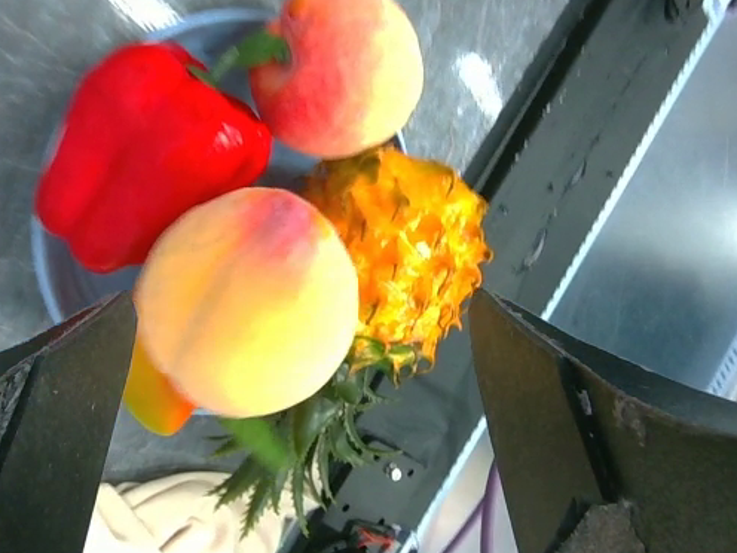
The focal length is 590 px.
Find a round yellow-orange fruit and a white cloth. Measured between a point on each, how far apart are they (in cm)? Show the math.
Round yellow-orange fruit: at (247, 286), depth ≈ 18.3 cm
White cloth: at (158, 534), depth ≈ 30.9 cm
Gap across the image ≈ 15.7 cm
Depth gap = 30.9 - 18.3 = 12.6 cm
Total distance = sqrt(gap across the image^2 + depth gap^2) = sqrt(15.7^2 + 12.6^2) = 20.1 cm
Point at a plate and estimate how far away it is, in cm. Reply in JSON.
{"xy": [207, 33], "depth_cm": 25.9}
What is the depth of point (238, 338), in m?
0.184
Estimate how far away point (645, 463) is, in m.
0.072
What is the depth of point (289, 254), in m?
0.186
